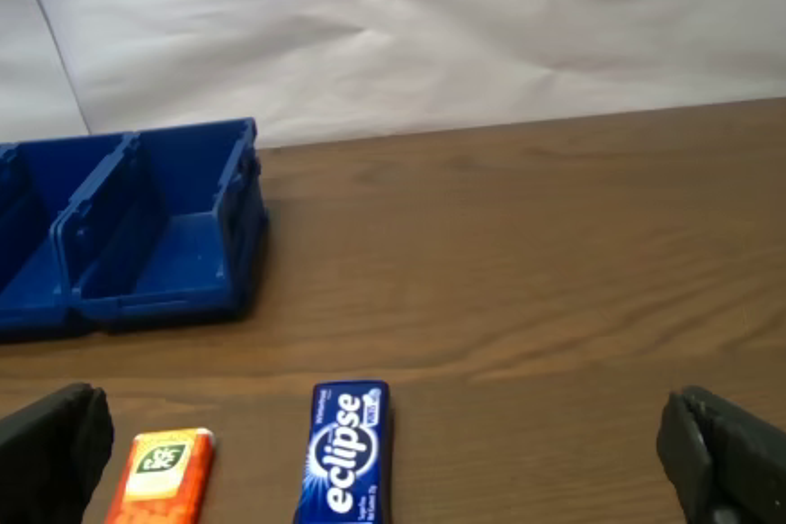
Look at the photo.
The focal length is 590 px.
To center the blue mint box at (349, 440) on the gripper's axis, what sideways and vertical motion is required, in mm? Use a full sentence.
The sideways and vertical offset from the gripper's axis to the blue mint box at (349, 440) is 22 millimeters to the left and 147 millimeters down.
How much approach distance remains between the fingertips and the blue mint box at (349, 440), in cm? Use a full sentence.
The along-axis distance from the fingertips to the blue mint box at (349, 440) works out to 11.1 centimeters.
